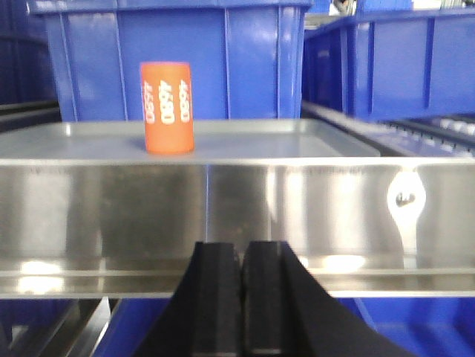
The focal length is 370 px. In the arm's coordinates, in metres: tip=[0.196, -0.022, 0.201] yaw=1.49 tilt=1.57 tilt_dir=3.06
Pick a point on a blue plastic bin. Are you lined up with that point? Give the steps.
Blue plastic bin: at (241, 46)
Spot straight below the gripper: (238, 257)
Gap right in the image ~ 0.011 m
Gap up in the image ~ 0.396 m
Image right, in the arm's axes = (cos(yaw), sin(yaw)) = (cos(1.49), sin(1.49)) = (0.081, 0.997)
Image up, in the arm's axes = (-sin(yaw), cos(yaw)) = (-0.997, 0.081)
Move = gap right * image right + gap up * image up = 0.011 * (0.081, 0.997) + 0.396 * (-0.997, 0.081) = (-0.394, 0.043) m
Goal = tip + move = (0.196, -0.022) + (-0.394, 0.043) = (-0.198, 0.021) m
Length of the move = sqrt((-0.394)**2 + 0.043**2) = 0.396 m
Lined up (within 0.02 m)? 0.396 >= 0.02, so no
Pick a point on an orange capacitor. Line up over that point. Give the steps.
Orange capacitor: at (165, 79)
Spot straight below the gripper: (238, 257)
Gap right in the image ~ -0.060 m
Gap up in the image ~ 0.231 m
Image right, in the arm's axes = (cos(yaw), sin(yaw)) = (cos(1.49), sin(1.49)) = (0.081, 0.997)
Image up, in the arm's axes = (-sin(yaw), cos(yaw)) = (-0.997, 0.081)
Move = gap right * image right + gap up * image up = -0.060 * (0.081, 0.997) + 0.231 * (-0.997, 0.081) = (-0.235, -0.041) m
Goal = tip + move = (0.196, -0.022) + (-0.235, -0.041) = (-0.039, -0.063) m
Length of the move = sqrt((-0.235)**2 + (-0.041)**2) = 0.239 m
Lined up before the move (within 0.02 m)? 0.239 >= 0.02, so no
